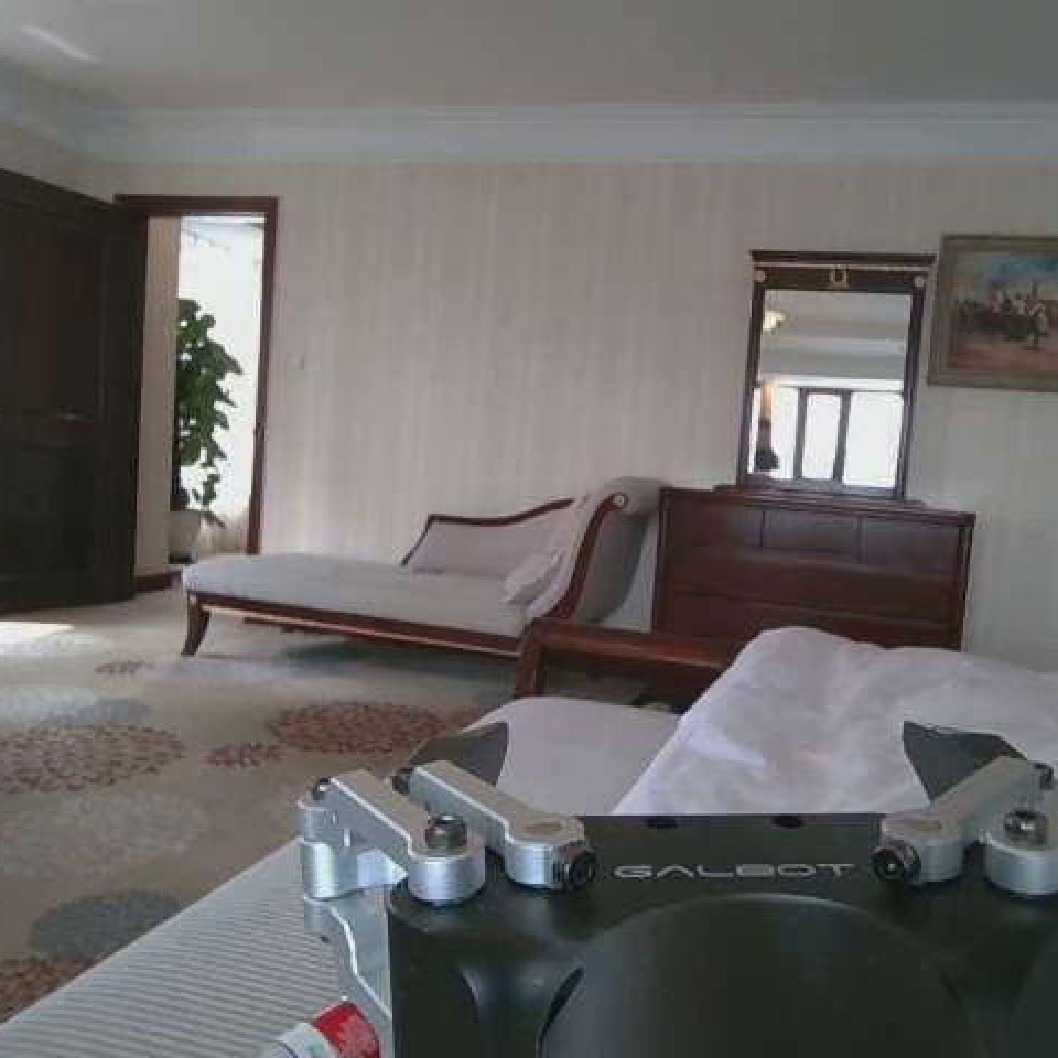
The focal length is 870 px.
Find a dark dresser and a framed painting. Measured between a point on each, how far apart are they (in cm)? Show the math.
Dark dresser: pixel (752, 560), depth ≈ 322.1 cm
Framed painting: pixel (1037, 314), depth ≈ 337.5 cm
Gap across the image ≈ 148.1 cm
Depth gap = 337.5 − 322.1 = 15.4 cm
Straight-line distance = √(gap across the image² + depth gap²) = √(148.1² + 15.4²) = 148.9 cm
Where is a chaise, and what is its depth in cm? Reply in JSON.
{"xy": [571, 556], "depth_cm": 309.6}
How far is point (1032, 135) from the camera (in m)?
3.334
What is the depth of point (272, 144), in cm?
401.4
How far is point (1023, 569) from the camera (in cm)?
344.3
